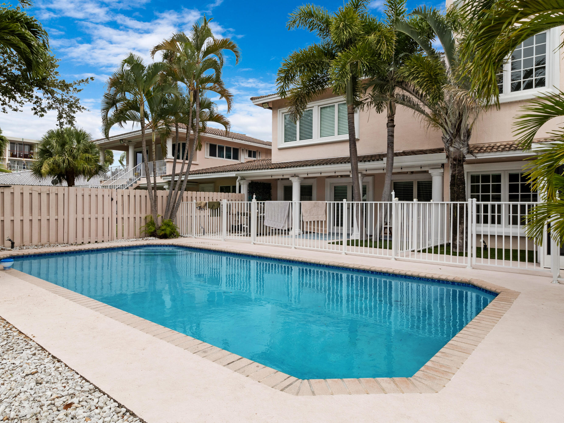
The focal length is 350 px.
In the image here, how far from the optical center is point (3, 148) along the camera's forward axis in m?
15.9

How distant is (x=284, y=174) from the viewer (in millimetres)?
16228

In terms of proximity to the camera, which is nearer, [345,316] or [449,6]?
[345,316]

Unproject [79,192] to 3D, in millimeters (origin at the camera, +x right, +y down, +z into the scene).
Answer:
(-7375, -675, 12727)

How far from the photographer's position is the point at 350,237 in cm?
1115

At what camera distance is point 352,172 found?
12629mm

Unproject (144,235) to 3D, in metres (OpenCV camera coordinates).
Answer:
(-5.77, 1.02, 14.69)

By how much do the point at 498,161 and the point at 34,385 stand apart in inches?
521

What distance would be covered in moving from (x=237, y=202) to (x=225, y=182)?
865 centimetres

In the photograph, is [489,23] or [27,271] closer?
[489,23]

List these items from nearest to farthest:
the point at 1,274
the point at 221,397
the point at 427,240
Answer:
the point at 221,397 < the point at 1,274 < the point at 427,240

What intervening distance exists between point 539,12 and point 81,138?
21797mm

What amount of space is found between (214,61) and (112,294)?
10092 mm

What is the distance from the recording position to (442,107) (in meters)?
10.5

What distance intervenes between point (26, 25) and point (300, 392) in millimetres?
8658

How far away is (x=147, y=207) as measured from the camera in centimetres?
1492

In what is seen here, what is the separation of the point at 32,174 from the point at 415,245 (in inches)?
869

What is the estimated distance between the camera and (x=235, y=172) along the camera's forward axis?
17.3 meters

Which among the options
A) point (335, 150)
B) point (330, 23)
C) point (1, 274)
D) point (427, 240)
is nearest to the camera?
point (1, 274)

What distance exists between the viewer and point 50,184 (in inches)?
1130

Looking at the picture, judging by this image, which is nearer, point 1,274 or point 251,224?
point 1,274

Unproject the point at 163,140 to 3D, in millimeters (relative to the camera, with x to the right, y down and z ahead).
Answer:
(-5301, -3155, 15732)

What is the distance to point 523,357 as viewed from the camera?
11.5 feet
